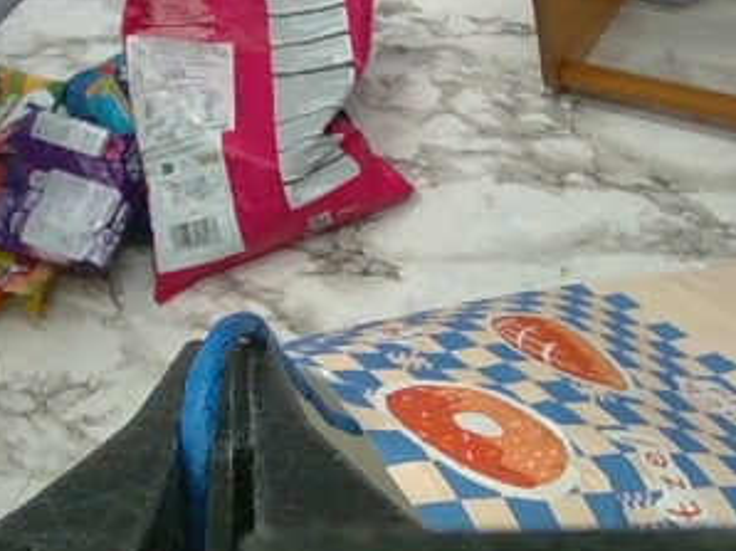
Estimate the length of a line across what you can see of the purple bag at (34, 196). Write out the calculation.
Physical size ≈ 10.9 cm
Opposite edges: (15, 253), (64, 113)
Apparent size = √((64 - 15)² + (253 - 113)²) = 148 px
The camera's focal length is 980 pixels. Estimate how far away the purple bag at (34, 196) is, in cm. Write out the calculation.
Depth = focal length × physical size / apparent size = 980 × 10.9 / 148 = 72.2 cm
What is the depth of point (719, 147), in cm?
62.8
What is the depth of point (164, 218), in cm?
67.1
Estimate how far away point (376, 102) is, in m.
0.75
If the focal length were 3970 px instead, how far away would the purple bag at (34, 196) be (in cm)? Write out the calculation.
Depth = focal length × physical size / apparent size = 3970 × 10.9 / 148 = 292.4 cm
